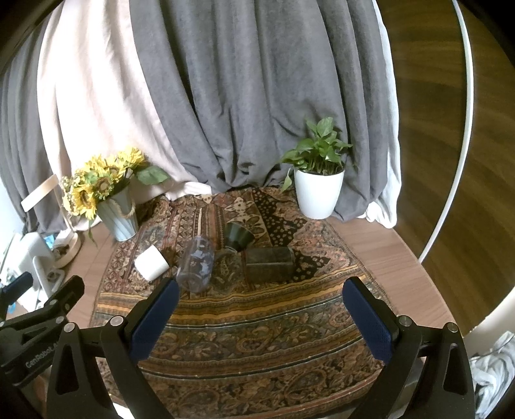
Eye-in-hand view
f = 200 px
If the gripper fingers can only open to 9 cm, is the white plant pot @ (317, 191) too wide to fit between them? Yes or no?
Yes
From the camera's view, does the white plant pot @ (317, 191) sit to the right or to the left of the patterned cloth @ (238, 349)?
right
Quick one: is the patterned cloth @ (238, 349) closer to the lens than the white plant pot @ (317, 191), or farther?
closer
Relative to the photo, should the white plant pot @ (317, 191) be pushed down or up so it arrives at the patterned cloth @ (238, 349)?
down
